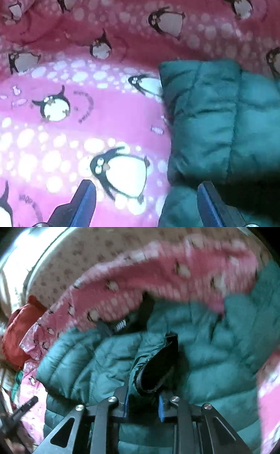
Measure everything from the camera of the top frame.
**Question:** In terms of distance from the camera, does the pink penguin blanket @ (8, 127) exceed the spot at pixel (67, 16)? Yes or no?
**Answer:** no

**Question:** Measure how far the spot at pixel (215, 205) and the pink penguin blanket @ (8, 127) are from each other. In millimeters, please. A rough figure will do.
**Answer:** 216 mm

**Question:** Find the depth of the spot at pixel (40, 197). In millimeters, please. A rough figure will do.
**Answer:** 164 mm

**Question:** Find the distance between the spot at pixel (114, 21) and the camera. In millimeters, please. A rough figure will do.
**Answer:** 333 mm

**Question:** Does the camera see the spot at pixel (269, 38) from a shorter distance than the spot at pixel (215, 205)? Yes or no?
**Answer:** no

**Question:** Is it the case that the spot at pixel (241, 21) is closer to the camera than the spot at pixel (191, 214)? Yes or no?
**Answer:** no

**Question:** how far is it the spot at pixel (241, 21) to the spot at pixel (67, 16)
In millimeters, please. A rough figure will do.
**Answer:** 270 mm

